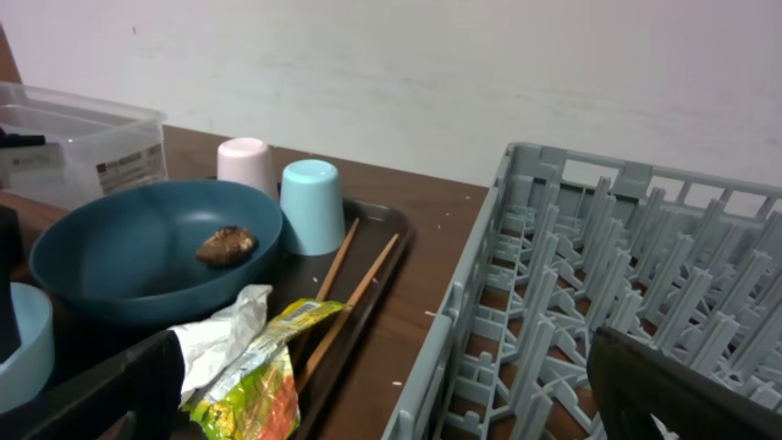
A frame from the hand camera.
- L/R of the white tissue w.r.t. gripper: Left.
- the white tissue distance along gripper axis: 13.6 cm.
